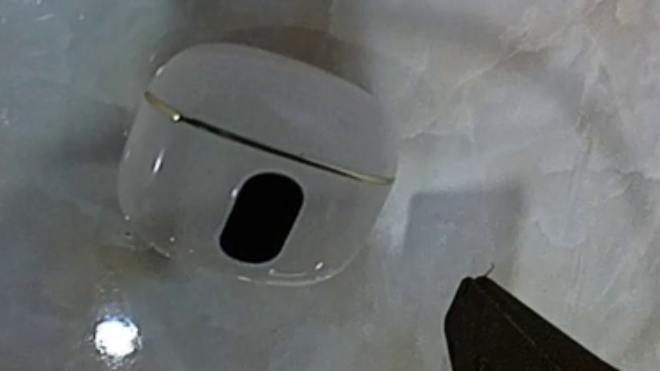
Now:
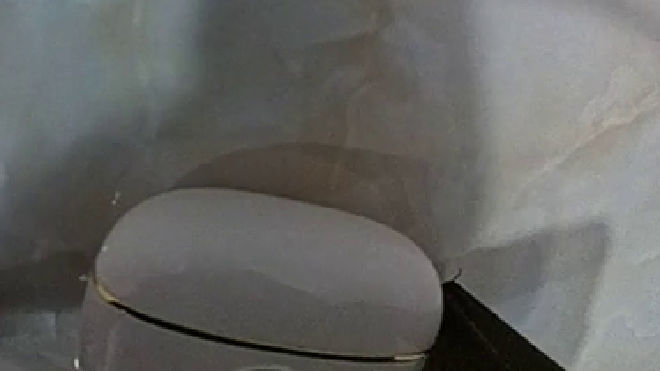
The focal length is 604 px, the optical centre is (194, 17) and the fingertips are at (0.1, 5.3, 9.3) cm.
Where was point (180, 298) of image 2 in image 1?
[216, 108]
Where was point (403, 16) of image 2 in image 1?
out of view
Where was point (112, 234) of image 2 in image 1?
[164, 69]
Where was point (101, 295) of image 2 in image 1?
[155, 108]
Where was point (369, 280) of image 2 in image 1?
[348, 112]
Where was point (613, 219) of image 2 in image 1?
[527, 129]
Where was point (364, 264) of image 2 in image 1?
[346, 103]
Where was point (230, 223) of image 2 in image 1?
[252, 61]
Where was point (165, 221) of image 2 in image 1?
[203, 58]
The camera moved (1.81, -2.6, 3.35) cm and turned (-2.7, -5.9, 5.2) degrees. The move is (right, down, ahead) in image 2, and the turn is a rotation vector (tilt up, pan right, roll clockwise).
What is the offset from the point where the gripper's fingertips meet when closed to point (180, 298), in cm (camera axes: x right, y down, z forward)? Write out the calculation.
Match in image 1: (216, 108)
Lens distortion: too large to triangulate
Depth: about 7.1 cm
Right of the camera: about -0.2 cm
Down from the camera: about 3.6 cm
From the fingertips = (right, down, depth) - fingertips = (-0.2, 3.6, 7.1) - (0.1, 5.3, 9.3) = (-0.3, -1.7, -2.2) cm
Between the fingers? no
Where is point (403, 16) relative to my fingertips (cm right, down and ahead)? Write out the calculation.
Match in image 1: out of view, so can't triangulate
Depth: about 9.0 cm
Right of the camera = (x - centre x) * depth / focal length = (403 - 194) * 9.0 / 604 = 3.1 cm
Down from the camera = (y - centre y) * depth / focal length = (16 - 17) * 9.0 / 604 = 0.0 cm
From the fingertips = (right, down, depth) - fingertips = (3.1, 0.0, 9.0) - (0.1, 5.3, 9.3) = (3.0, -5.3, -0.3) cm
Between the fingers? no
